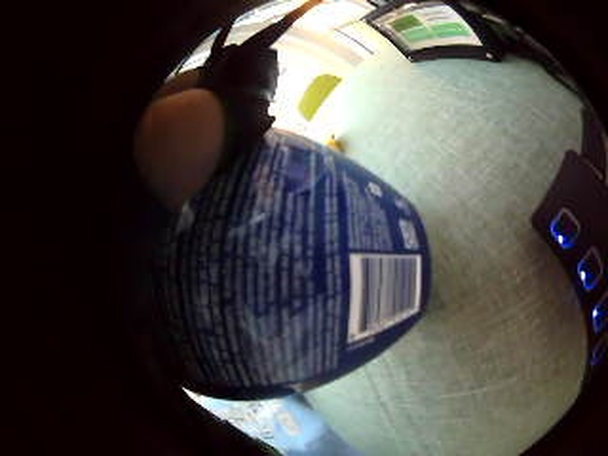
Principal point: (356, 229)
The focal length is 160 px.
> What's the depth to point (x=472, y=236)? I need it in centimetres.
It's about 7.7 centimetres away.
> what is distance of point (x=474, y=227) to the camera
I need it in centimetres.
Roughly 7.6 centimetres.
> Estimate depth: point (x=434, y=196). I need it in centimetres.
10.2 centimetres, roughly.
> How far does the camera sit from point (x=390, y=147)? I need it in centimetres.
Looks like 14.8 centimetres.
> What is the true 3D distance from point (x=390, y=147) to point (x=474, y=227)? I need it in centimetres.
roughly 11.8 centimetres
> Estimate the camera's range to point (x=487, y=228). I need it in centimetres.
7.0 centimetres or so.
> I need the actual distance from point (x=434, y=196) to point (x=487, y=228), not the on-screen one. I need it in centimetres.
The distance is about 4.5 centimetres.
